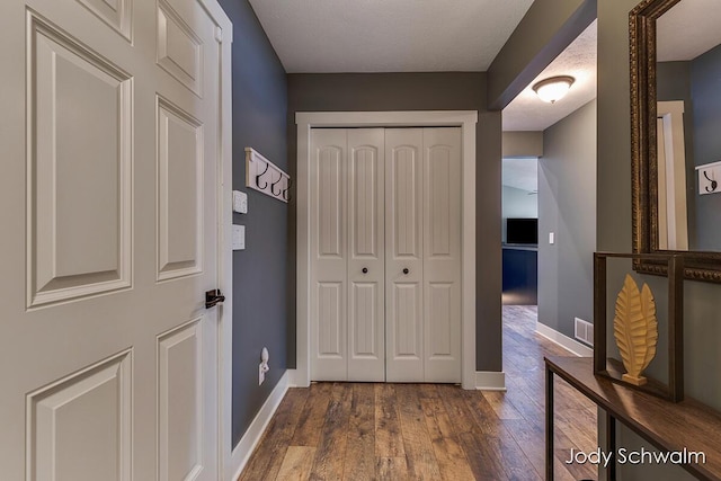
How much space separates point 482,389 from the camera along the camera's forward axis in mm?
2527

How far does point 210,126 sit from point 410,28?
1.41 metres

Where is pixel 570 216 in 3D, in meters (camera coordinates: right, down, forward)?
(2.15, -0.24, 3.43)

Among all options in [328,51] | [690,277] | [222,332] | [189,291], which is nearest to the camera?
[690,277]

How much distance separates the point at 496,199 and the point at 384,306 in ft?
3.91

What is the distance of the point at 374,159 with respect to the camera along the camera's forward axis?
2.66 metres

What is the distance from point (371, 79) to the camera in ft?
8.50

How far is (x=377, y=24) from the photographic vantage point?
6.52 feet

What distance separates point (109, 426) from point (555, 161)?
418 cm

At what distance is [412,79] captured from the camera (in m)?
2.58

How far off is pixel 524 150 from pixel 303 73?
272cm

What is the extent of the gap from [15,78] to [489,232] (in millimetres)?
2534

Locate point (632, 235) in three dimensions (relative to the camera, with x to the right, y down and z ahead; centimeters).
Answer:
(91, -2, 113)

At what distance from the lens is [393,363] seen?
265 centimetres

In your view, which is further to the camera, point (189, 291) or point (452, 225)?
point (452, 225)

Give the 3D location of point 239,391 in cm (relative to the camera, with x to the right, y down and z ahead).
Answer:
(-61, 76, 169)

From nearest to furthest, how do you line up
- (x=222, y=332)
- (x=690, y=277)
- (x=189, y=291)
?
(x=690, y=277) → (x=189, y=291) → (x=222, y=332)

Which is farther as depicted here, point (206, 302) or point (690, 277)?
point (206, 302)

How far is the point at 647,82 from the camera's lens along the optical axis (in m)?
1.06

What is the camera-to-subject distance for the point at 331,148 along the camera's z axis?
8.77ft

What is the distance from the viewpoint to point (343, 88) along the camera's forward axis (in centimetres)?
261

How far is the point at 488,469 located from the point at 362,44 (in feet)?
8.37
